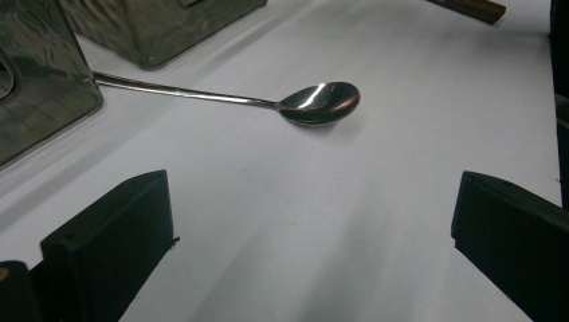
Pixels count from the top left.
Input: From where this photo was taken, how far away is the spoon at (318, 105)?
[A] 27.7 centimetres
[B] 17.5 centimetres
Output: B
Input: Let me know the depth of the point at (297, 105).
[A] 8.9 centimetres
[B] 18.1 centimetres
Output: B
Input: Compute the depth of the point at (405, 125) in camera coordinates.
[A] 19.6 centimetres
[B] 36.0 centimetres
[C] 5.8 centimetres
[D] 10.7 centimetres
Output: A
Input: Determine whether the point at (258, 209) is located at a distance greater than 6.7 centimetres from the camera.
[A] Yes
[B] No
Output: A
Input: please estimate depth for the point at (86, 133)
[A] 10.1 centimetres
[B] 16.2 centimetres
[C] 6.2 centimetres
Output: B
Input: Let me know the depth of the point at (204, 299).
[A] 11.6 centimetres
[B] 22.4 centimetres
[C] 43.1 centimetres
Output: A
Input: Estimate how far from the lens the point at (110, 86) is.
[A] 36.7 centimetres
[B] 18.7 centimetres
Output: B
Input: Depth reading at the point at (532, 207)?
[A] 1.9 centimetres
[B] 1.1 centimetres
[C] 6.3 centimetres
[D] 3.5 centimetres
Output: C
